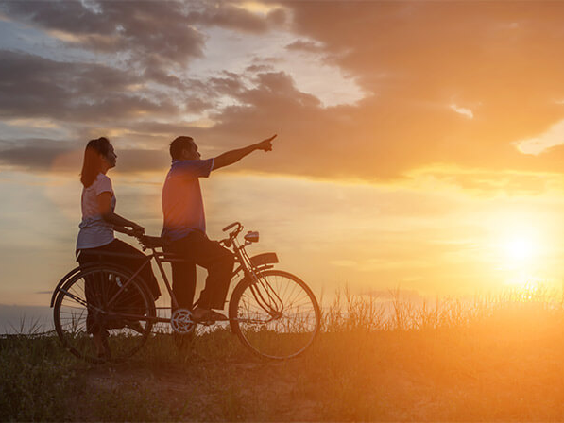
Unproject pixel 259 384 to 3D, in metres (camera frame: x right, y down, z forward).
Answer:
(-0.28, 2.13, 7.63)

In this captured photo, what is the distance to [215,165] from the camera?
7.65m

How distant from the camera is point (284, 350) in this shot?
837 cm

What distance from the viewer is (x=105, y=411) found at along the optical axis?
665cm

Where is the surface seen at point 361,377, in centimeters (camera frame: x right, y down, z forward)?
(100, 210, 785)

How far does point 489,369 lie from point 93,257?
225 inches

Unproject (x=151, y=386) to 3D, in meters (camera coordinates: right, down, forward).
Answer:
(-1.56, 2.09, 7.42)

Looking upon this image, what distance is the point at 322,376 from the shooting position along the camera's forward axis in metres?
7.86

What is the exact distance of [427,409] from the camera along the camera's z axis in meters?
7.37

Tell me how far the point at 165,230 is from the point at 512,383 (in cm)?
504

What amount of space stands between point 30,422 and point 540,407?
19.5 feet

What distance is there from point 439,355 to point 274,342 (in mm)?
2437

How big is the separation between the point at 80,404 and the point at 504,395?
17.0 feet

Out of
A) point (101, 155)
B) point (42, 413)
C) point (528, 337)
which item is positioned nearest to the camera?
point (42, 413)

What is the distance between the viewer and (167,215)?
802cm

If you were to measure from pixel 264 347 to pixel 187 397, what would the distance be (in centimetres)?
148

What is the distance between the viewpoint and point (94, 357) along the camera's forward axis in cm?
802

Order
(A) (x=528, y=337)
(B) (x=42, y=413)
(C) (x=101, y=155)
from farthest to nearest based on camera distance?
(A) (x=528, y=337) > (C) (x=101, y=155) > (B) (x=42, y=413)

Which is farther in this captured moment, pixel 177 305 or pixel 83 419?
pixel 177 305

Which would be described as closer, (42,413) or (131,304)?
(42,413)

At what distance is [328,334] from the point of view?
926 cm

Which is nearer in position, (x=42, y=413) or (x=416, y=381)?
(x=42, y=413)

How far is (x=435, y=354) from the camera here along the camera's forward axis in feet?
29.6
